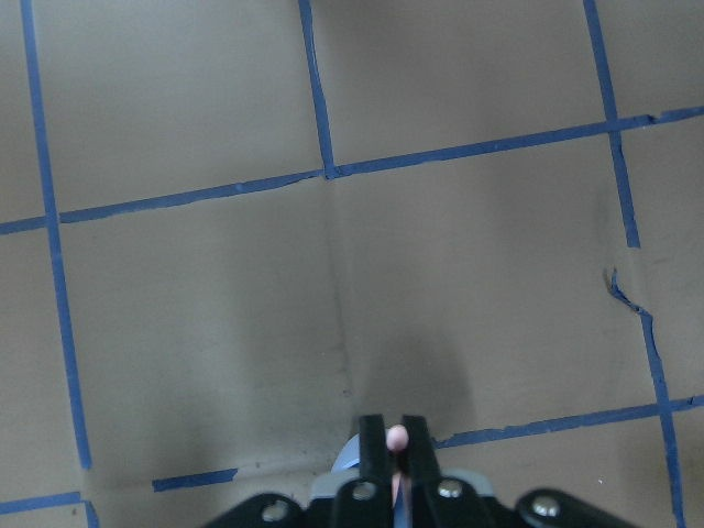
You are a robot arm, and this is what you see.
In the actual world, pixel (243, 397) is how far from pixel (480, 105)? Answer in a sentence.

From pixel (243, 397) to pixel (480, 105) it is 31.9 cm.

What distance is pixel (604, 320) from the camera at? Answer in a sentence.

From where the picture was taken, pixel (604, 320) is about 42.2 cm away.

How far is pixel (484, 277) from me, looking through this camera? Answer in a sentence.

The z-distance from the camera to pixel (484, 277) is 42.6 cm.

